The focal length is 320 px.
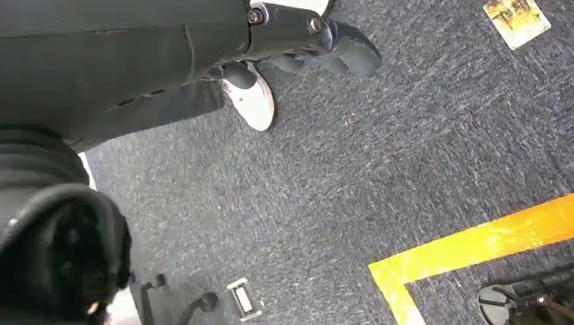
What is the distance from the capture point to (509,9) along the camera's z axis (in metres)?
0.332

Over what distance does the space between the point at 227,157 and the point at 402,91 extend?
1.028 feet

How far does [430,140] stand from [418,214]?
9.4 cm

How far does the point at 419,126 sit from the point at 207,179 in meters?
0.384

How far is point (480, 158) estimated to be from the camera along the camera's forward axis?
14.20 inches

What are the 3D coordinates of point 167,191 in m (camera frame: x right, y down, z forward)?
(-0.246, 0.059, 0.676)

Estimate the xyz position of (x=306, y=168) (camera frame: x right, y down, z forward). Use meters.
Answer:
(0.030, 0.009, 0.488)

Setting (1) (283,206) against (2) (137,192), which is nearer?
(1) (283,206)

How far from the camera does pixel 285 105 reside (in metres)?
0.495

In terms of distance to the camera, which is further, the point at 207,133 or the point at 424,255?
the point at 207,133

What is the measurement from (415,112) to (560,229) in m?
0.195

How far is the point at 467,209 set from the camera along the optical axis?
372mm

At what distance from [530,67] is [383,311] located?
13.73 inches

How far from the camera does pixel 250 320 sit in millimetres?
590

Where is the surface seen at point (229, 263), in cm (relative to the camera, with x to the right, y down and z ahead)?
(-10.6, 18.7, 60.3)

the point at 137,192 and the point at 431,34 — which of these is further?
the point at 137,192

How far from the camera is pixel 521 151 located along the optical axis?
1.112 feet

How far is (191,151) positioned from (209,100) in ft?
0.701

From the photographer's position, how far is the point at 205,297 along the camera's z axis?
0.632 m

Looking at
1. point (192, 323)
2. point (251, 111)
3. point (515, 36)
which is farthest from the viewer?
point (192, 323)

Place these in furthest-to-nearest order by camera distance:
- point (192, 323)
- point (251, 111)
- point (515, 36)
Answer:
point (192, 323), point (251, 111), point (515, 36)

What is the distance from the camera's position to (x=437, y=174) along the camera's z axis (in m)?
0.388

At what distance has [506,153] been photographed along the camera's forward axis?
0.347 meters
